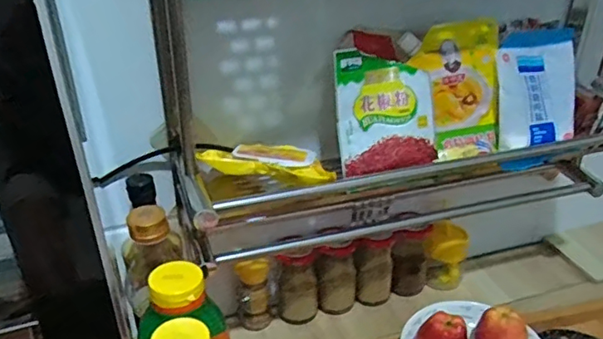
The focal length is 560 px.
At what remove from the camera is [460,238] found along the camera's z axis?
0.839 metres

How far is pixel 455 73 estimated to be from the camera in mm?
669

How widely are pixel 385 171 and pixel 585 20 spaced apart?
368mm

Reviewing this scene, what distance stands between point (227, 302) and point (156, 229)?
10.64 inches

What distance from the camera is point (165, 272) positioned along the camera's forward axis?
1.789 feet

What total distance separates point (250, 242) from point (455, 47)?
1.210 ft

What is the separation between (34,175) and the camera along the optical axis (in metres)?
0.259

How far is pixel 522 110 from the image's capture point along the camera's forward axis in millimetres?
692

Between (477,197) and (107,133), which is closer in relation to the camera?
(107,133)

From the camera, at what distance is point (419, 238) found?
812 mm

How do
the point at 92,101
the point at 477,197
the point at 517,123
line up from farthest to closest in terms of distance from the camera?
the point at 477,197
the point at 517,123
the point at 92,101

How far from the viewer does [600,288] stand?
84.7 cm

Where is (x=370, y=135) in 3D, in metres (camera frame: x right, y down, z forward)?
(0.080, -0.037, 0.650)

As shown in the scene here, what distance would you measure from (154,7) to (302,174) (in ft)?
0.750

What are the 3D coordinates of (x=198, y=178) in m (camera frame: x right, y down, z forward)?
(-0.109, 0.012, 0.606)

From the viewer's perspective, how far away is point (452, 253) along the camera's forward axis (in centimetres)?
83.9

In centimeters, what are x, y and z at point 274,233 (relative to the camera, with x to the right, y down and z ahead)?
(-3.8, 9.7, 81.5)

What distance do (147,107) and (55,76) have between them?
41.2 centimetres

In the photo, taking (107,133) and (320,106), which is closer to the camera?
(107,133)

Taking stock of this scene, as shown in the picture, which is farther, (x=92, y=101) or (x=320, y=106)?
(x=320, y=106)

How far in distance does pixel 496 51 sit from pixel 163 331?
494 millimetres

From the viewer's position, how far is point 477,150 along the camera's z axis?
670 millimetres

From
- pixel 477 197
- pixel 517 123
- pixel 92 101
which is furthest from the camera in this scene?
pixel 477 197
